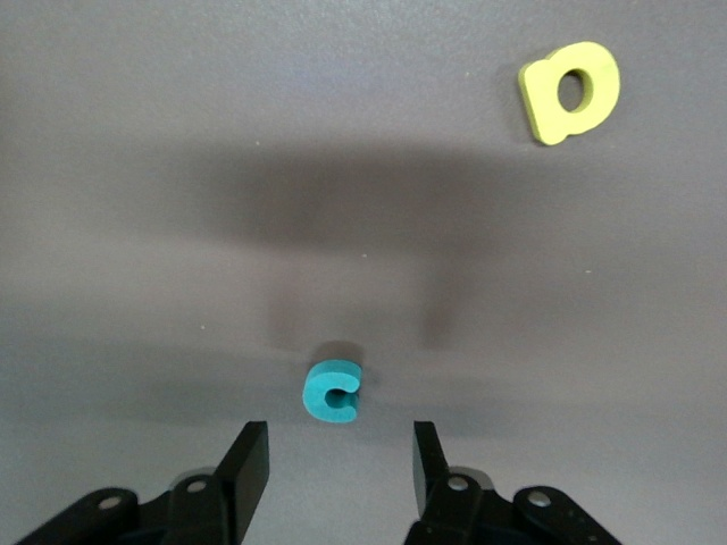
the rounded yellow foam letter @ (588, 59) horizontal offset from tool tip	Right by 0.072m.
vertical end effector jog to the rounded yellow foam letter in wrist frame	Up by 0.126m.
